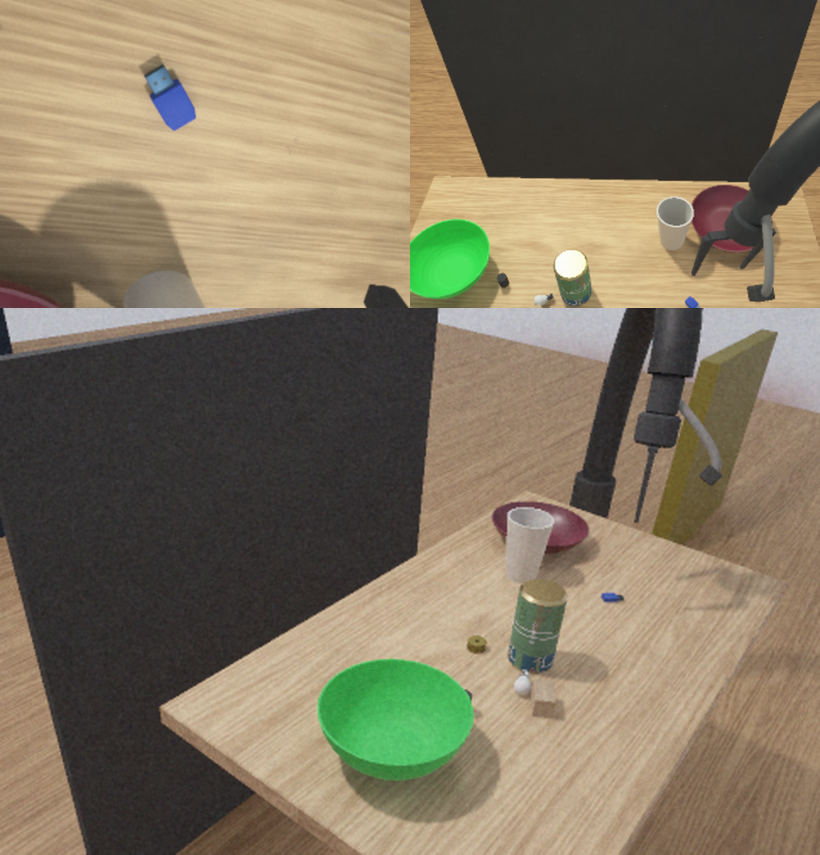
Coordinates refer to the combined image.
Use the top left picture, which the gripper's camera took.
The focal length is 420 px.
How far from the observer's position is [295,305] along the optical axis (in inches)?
14.21

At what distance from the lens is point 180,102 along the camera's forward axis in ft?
0.746

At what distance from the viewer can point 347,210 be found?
0.322 meters

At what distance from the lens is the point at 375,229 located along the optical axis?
343 millimetres

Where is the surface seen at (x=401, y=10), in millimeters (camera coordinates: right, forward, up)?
(114, 252, 83)

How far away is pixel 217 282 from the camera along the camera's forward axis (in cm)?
31.9

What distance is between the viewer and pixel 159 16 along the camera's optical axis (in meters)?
0.212

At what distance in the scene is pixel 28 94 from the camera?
0.210m

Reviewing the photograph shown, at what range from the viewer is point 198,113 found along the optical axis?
245 mm
